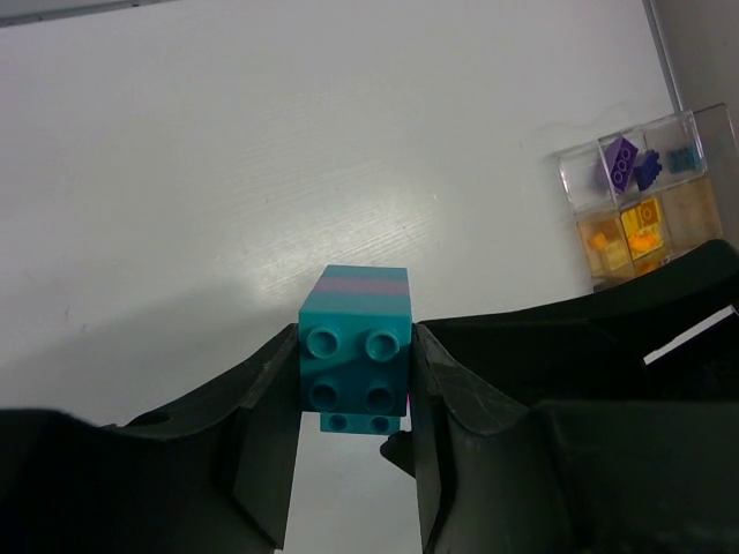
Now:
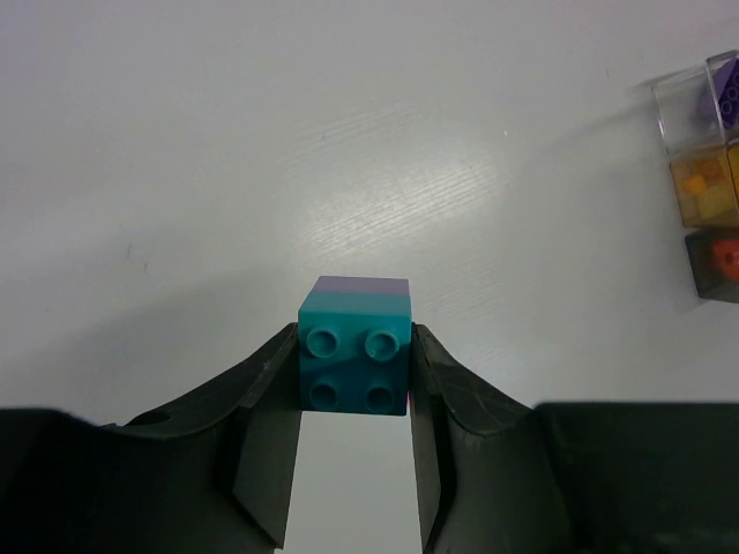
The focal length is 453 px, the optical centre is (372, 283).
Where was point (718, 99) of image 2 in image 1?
[611, 171]
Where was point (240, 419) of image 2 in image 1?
on the gripper
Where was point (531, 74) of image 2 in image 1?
[455, 145]
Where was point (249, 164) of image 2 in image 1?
[194, 226]
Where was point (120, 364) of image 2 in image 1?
hidden
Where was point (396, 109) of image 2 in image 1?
[335, 175]
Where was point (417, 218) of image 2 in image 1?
hidden
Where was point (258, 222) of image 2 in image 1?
[201, 281]
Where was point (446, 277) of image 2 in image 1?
hidden
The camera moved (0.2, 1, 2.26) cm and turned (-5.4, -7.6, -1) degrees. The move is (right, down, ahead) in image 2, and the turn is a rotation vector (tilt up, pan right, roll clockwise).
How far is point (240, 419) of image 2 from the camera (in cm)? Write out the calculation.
Match in image 1: it moves with the camera, so can't triangulate
Depth by eye ≈ 7.8 cm
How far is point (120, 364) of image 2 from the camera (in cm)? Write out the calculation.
Match in image 1: hidden, so can't triangulate
Depth by eye ≈ 35.4 cm
